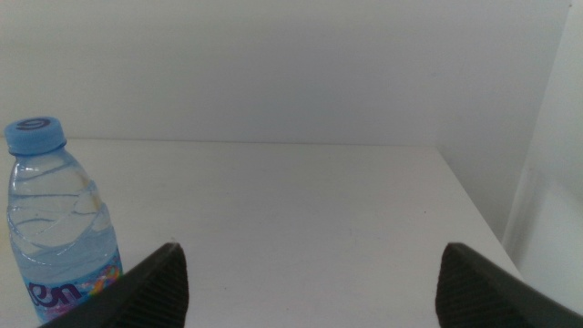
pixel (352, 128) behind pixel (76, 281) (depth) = 35.4 cm
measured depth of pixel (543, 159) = 60.9 cm
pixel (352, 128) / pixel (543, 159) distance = 28.1 cm
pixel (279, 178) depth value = 54.7 cm
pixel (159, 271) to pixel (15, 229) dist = 22.8 cm
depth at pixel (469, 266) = 10.0 cm
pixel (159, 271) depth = 9.8 cm
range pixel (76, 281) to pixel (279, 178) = 30.3 cm
